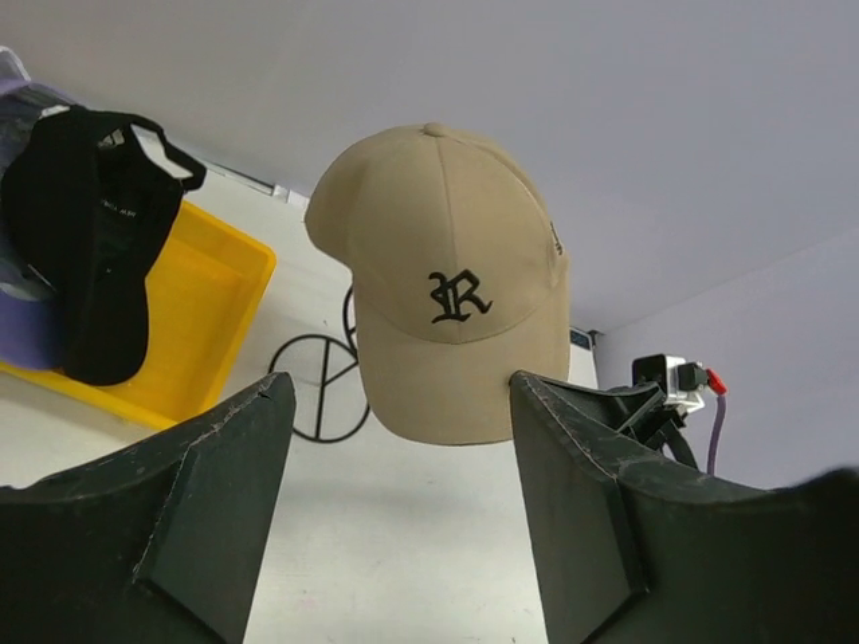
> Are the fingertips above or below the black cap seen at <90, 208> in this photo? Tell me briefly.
The fingertips appear below the black cap seen at <90, 208> in the photo.
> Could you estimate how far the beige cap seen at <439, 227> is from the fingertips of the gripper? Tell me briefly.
My estimate: 20.9 cm.
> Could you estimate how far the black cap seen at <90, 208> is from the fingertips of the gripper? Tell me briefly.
My estimate: 40.4 cm.
